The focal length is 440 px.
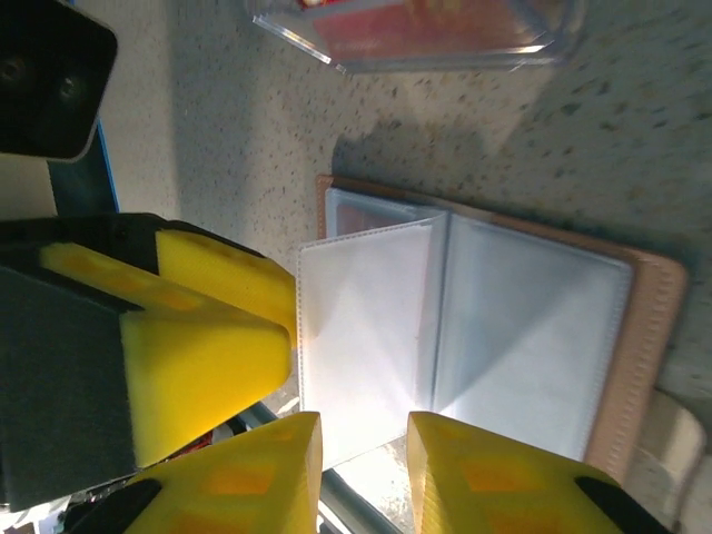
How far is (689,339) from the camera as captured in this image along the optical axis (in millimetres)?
116

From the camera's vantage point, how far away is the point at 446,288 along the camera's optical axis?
0.542 ft

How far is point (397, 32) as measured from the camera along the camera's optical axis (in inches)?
5.73

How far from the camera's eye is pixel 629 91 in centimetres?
11.3

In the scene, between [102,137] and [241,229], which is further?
[102,137]

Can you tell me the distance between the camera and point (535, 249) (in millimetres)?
134

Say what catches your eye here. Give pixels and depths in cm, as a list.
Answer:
- card holder (367, 367): 15.7 cm

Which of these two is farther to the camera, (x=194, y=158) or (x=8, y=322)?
(x=194, y=158)

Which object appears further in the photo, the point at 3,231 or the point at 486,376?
the point at 486,376

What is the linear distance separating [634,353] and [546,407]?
35 mm

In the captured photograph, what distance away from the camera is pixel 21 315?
0.284 feet

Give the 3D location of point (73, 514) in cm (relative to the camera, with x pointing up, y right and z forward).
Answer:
(-21.7, -25.3, 38.5)

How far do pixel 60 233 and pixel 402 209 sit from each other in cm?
11.7

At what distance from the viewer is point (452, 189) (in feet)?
0.538

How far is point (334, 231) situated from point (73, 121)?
0.384ft

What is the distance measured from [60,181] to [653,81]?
0.736 metres

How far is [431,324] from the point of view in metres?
0.174

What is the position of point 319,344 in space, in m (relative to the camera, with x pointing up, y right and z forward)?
(-0.023, -0.012, 0.139)
